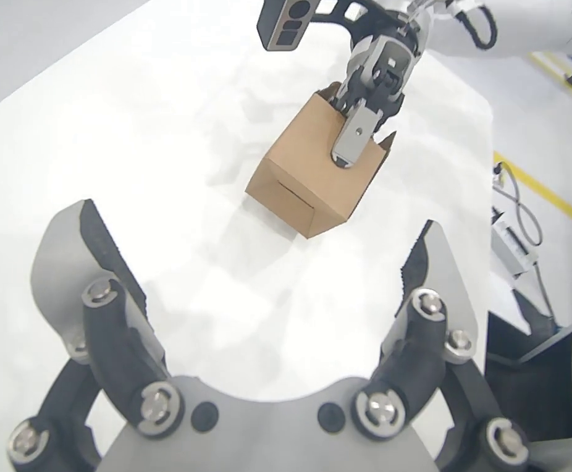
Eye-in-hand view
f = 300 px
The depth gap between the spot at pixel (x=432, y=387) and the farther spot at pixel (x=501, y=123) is 1.701 meters.
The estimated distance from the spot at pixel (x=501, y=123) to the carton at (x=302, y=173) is 2.127 meters.
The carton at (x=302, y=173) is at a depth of 0.230 meters.
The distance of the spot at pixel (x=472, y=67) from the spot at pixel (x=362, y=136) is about 2.364 meters.
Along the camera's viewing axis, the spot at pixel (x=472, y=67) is 1.931 meters out.
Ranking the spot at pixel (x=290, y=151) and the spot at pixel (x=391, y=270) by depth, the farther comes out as the spot at pixel (x=391, y=270).
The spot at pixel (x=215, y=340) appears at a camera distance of 0.256 meters.
